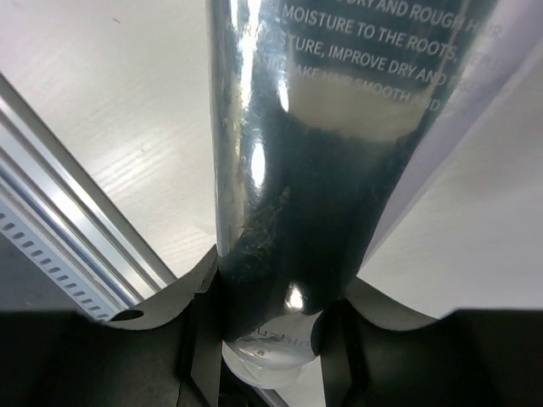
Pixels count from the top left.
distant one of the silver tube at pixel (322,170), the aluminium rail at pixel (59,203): The aluminium rail.
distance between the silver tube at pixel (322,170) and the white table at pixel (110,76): 176 mm.
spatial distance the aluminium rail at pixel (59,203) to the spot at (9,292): 196 mm.
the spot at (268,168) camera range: 75 mm.
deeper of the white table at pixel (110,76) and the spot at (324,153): The white table at pixel (110,76).
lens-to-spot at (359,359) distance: 63 mm.
